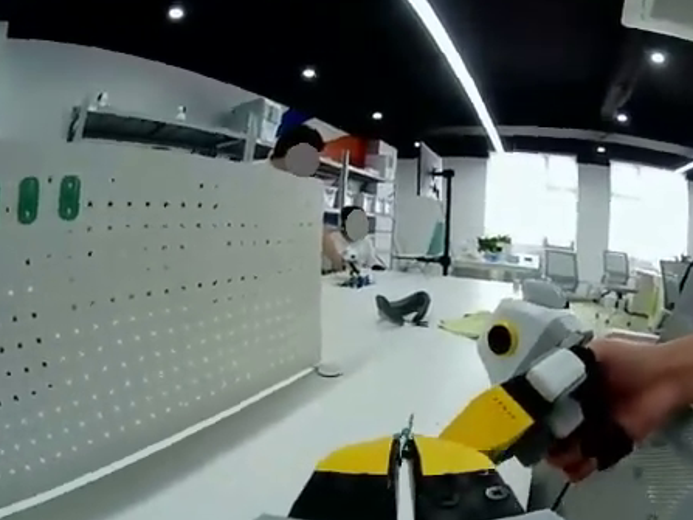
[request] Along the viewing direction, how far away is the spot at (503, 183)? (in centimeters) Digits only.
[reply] 529.3
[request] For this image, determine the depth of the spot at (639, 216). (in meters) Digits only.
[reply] 3.879
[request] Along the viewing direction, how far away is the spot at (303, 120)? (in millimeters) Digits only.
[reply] 4078
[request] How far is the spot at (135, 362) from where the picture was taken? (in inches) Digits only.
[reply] 12.7
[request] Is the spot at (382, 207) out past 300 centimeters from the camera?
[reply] Yes.
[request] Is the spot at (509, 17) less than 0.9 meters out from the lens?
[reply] No.
